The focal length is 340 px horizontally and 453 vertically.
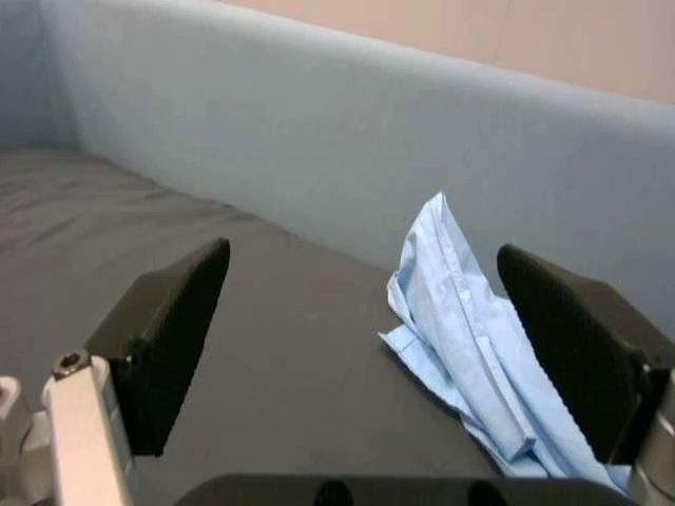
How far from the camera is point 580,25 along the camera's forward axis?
2.151 feet

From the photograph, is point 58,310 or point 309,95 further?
point 309,95

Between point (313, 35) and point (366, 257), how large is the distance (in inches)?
15.89

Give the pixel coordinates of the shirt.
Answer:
(464, 337)

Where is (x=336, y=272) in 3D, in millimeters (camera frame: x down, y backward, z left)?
(27, -736, -6)

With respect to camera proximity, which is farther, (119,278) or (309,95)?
(309,95)

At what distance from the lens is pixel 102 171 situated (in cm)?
89.9

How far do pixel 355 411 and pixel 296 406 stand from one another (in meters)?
0.078

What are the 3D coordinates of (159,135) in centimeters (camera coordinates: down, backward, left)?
(-24.4, -91.7, 47.1)

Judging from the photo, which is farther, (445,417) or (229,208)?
(229,208)

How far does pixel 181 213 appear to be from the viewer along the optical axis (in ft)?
2.652

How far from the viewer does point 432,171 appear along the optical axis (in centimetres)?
76.1

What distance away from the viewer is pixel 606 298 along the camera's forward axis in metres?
0.096

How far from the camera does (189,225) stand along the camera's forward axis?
0.769 meters

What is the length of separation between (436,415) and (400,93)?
513 millimetres

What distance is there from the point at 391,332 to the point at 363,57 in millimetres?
454

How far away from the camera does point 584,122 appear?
2.176 ft

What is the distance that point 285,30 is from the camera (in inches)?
30.38
